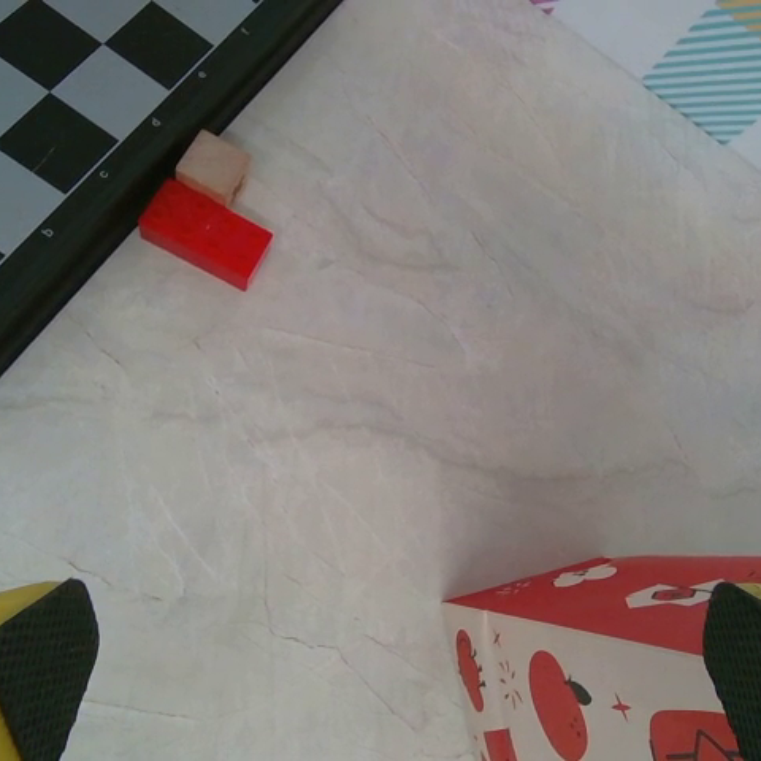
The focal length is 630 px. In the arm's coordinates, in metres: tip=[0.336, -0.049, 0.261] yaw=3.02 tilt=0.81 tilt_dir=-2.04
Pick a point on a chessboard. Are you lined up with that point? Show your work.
Chessboard: pixel (46, 114)
Where the gripper would land, going straight down: (235, 585)
Offset right in the picture ~ -0.109 m
Offset up in the picture ~ 0.219 m
Picture right, in the arm's axes = (cos(yaw), sin(yaw)) = (cos(3.02), sin(3.02)) = (-0.993, 0.121)
Picture up, in the arm's axes = (-sin(yaw), cos(yaw)) = (-0.121, -0.993)
Move = offset right * picture right + offset up * picture up = -0.109 * (-0.993, 0.121) + 0.219 * (-0.121, -0.993) = (0.082, -0.231) m
Goal = tip + move = (0.336, -0.049) + (0.082, -0.231) = (0.418, -0.280) m
Length of the move = sqrt(0.082**2 + (-0.231)**2) = 0.245 m
Lined up (within 0.02 m)? 0.245 >= 0.02, so no
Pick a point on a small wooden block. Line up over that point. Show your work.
Small wooden block: pixel (211, 167)
Where the gripper would land, going straight down: (235, 585)
Offset right in the picture ~ -0.031 m
Offset up in the picture ~ 0.213 m
Picture right, in the arm's axes = (cos(yaw), sin(yaw)) = (cos(3.02), sin(3.02)) = (-0.993, 0.121)
Picture up, in the arm's axes = (-sin(yaw), cos(yaw)) = (-0.121, -0.993)
Move = offset right * picture right + offset up * picture up = -0.031 * (-0.993, 0.121) + 0.213 * (-0.121, -0.993) = (0.005, -0.215) m
Goal = tip + move = (0.336, -0.049) + (0.005, -0.215) = (0.341, -0.264) m
Length of the move = sqrt(0.005**2 + (-0.215)**2) = 0.215 m
Already lined up (within 0.02 m)? 0.215 >= 0.02, so no
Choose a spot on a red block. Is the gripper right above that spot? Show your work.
Red block: pixel (191, 225)
Where the gripper would land, going straight down: (235, 585)
Offset right in the picture ~ -0.038 m
Offset up in the picture ~ 0.183 m
Picture right, in the arm's axes = (cos(yaw), sin(yaw)) = (cos(3.02), sin(3.02)) = (-0.993, 0.121)
Picture up, in the arm's axes = (-sin(yaw), cos(yaw)) = (-0.121, -0.993)
Move = offset right * picture right + offset up * picture up = -0.038 * (-0.993, 0.121) + 0.183 * (-0.121, -0.993) = (0.016, -0.186) m
Goal = tip + move = (0.336, -0.049) + (0.016, -0.186) = (0.352, -0.235) m
Length of the move = sqrt(0.016**2 + (-0.186)**2) = 0.187 m
Lined up (within 0.02 m)? 0.187 >= 0.02, so no
